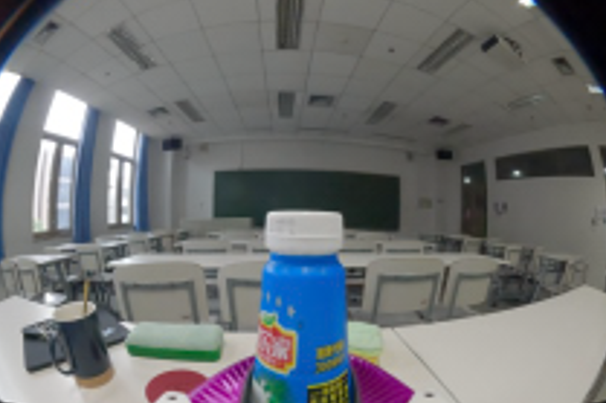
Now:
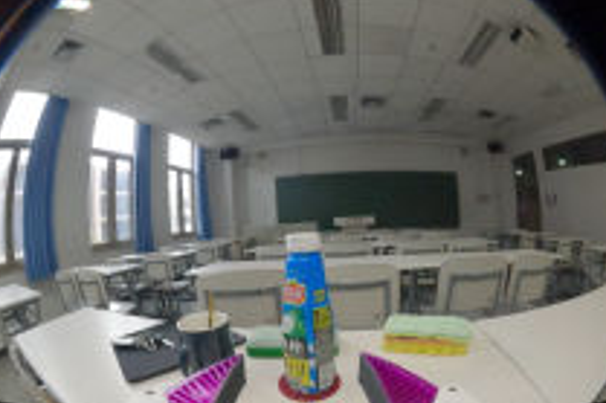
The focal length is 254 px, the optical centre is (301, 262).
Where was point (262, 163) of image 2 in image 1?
[203, 156]
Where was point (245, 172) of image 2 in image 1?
[185, 164]
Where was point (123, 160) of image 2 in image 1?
[69, 146]
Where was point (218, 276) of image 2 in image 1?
[135, 268]
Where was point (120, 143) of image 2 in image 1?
[69, 128]
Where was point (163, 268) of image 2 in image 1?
[94, 259]
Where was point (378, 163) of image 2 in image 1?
[319, 163]
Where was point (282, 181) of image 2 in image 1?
[221, 175]
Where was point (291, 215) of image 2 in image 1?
[227, 210]
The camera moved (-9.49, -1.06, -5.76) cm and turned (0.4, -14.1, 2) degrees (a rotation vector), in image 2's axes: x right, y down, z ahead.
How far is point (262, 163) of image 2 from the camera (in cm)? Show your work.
Match in image 1: (203, 156)
Lens distortion: too large to triangulate
Depth by eye ≈ 629.8 cm
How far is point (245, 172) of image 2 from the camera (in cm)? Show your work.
Match in image 1: (185, 164)
Lens distortion: too large to triangulate
Depth by eye ≈ 642.2 cm
